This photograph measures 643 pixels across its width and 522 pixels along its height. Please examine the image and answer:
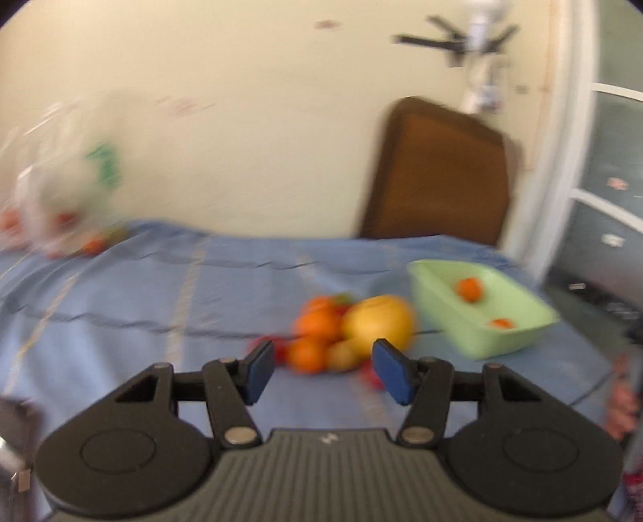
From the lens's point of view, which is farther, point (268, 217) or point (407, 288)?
point (268, 217)

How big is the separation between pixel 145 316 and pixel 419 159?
47.0cm

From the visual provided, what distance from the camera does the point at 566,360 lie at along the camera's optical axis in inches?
11.50

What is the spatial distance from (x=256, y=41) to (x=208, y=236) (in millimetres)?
327

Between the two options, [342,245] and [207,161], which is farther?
[342,245]

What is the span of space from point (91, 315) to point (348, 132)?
0.440m

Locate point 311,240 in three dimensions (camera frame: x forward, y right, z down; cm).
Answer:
(51.3, -1.8, -3.5)

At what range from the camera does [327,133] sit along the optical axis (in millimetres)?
452

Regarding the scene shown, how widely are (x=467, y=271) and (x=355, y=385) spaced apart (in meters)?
0.285

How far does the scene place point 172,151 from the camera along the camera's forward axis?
40.1 centimetres

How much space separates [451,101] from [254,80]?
350 millimetres

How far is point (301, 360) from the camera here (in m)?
0.225

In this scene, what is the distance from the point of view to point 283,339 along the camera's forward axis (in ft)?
0.878

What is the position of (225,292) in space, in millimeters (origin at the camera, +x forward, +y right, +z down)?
(328, -110, 35)

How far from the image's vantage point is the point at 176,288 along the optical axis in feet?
1.023

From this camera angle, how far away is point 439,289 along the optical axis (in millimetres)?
327

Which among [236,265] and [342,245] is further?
[342,245]

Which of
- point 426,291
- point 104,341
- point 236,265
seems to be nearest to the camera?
point 104,341

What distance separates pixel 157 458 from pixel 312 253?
1.424ft

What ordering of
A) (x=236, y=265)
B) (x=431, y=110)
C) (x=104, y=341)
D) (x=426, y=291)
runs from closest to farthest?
(x=104, y=341), (x=426, y=291), (x=236, y=265), (x=431, y=110)

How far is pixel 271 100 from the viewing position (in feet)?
1.340

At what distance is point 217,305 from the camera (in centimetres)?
30.0

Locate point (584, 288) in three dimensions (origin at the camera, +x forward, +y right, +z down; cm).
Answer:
(46.5, 57.5, 5.0)
